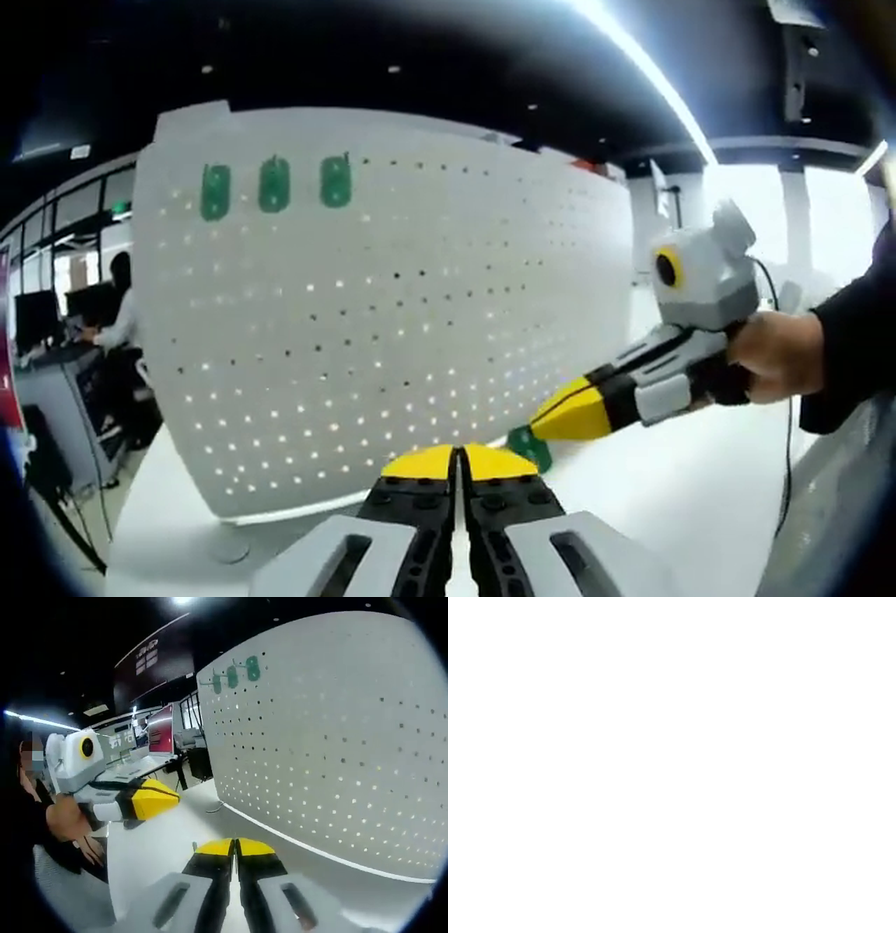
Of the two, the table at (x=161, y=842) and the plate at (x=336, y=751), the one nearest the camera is the plate.
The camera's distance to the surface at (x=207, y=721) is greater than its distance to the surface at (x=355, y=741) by 22 centimeters.
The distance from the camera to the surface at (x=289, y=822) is 25 centimeters.
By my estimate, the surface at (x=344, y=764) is 14 centimeters from the camera.
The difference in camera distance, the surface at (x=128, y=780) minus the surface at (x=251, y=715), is -9 centimeters.
